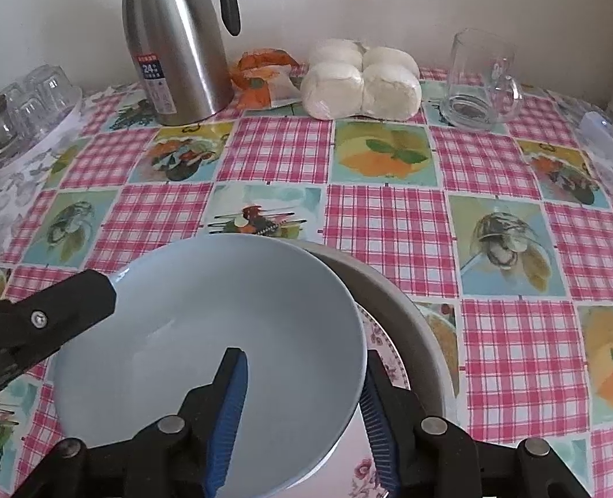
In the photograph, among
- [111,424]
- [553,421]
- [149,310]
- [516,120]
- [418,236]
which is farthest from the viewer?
[516,120]

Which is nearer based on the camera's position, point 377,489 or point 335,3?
point 377,489

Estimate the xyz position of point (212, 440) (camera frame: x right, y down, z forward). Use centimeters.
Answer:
(-2.1, 4.4, 7.1)

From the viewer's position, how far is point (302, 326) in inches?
5.44

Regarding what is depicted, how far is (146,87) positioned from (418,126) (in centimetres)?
36.2

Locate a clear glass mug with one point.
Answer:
[481, 83]

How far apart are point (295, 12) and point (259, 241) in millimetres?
519

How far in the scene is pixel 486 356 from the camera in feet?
0.814

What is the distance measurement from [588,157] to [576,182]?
0.089 m

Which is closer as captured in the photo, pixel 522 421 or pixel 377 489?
pixel 377 489

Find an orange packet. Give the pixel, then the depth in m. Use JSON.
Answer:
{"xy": [261, 83], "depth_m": 0.424}

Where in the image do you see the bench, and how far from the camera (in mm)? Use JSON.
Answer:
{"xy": [382, 216], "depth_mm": 334}

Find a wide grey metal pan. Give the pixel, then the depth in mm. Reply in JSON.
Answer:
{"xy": [411, 320], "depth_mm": 209}

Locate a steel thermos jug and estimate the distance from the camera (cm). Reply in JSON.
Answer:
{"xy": [175, 49], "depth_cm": 36.9}

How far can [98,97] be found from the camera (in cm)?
55.7

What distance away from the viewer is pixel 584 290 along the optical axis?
0.269 metres

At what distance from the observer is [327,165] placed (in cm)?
37.8

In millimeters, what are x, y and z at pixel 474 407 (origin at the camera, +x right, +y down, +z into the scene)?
(127, 116, 225)

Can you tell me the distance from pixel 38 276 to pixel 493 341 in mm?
463

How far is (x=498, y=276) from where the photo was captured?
0.288 metres

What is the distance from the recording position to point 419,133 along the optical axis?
406mm

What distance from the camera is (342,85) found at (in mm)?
382
